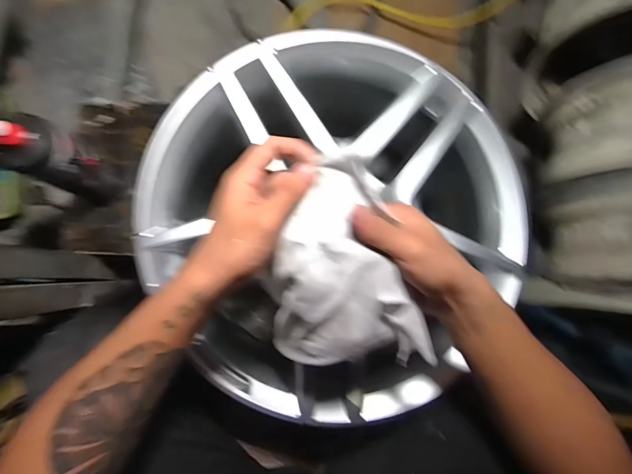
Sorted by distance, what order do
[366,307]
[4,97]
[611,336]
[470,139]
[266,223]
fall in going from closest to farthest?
[266,223], [366,307], [470,139], [611,336], [4,97]

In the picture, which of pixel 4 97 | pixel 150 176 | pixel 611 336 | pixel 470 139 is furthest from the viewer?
pixel 4 97

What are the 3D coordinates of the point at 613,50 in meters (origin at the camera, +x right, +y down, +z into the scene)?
(0.503, -0.316, 0.603)

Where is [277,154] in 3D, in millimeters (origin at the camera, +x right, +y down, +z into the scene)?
(-33, -70, 299)

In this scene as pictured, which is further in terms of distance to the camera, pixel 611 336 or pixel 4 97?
pixel 4 97

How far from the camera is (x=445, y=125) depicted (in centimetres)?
49.2

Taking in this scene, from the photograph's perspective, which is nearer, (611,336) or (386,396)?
(386,396)

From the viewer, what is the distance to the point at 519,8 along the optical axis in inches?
33.17

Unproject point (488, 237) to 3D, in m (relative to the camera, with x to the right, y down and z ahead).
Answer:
(0.252, 0.000, 0.521)

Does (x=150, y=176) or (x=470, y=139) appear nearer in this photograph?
(x=150, y=176)

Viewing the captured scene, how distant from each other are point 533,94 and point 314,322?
78.6cm

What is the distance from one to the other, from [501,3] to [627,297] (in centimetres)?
78.6

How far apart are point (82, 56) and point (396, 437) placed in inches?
43.31

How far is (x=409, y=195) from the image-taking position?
489 mm

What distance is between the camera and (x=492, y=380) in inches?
13.27

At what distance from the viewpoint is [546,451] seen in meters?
0.327

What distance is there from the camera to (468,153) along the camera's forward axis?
525 millimetres

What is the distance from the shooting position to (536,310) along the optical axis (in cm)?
74.5

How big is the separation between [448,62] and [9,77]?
3.767ft

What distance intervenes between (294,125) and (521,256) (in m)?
0.352

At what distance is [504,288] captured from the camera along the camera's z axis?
19.30 inches

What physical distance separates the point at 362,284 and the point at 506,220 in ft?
0.978

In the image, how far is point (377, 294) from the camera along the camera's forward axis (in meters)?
0.316
